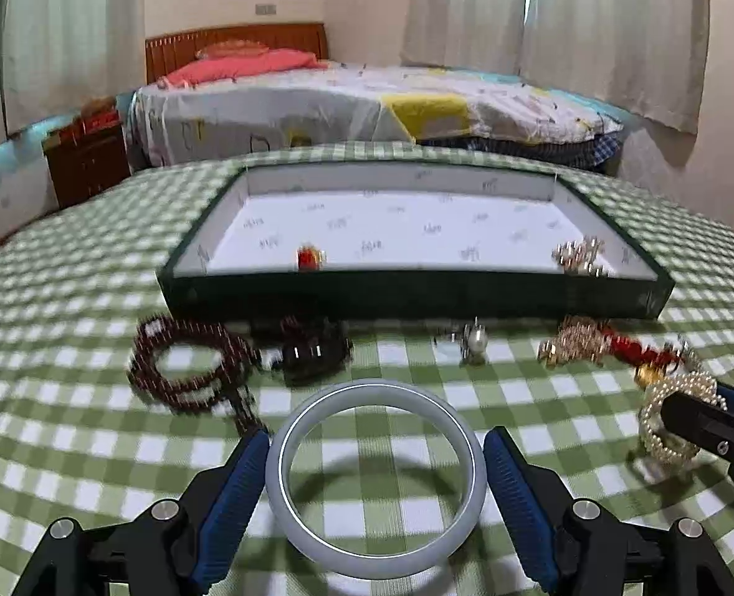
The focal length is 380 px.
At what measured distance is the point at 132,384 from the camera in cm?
17.1

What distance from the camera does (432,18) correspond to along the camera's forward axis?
172.7cm

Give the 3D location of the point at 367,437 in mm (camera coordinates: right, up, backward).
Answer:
(0, -58, -153)

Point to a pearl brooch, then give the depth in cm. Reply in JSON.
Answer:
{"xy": [471, 340], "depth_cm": 18.6}

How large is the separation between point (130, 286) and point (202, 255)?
2.52 inches

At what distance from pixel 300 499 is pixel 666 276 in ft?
0.875

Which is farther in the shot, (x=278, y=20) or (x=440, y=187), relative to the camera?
(x=278, y=20)

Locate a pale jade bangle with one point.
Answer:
(378, 565)

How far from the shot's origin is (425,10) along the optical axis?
68.11 inches

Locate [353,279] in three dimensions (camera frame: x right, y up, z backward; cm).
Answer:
(-0.7, 1.0, -19.6)

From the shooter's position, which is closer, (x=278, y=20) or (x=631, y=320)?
(x=631, y=320)

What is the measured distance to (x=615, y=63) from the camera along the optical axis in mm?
1159

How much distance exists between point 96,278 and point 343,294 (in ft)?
0.709

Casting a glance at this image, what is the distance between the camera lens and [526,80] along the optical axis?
1.570m

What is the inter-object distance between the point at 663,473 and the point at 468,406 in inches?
4.20

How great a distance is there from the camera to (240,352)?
0.184m

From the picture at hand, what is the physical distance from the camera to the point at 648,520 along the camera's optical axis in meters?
0.109

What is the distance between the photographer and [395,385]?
0.426 feet

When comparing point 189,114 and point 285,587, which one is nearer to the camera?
point 285,587
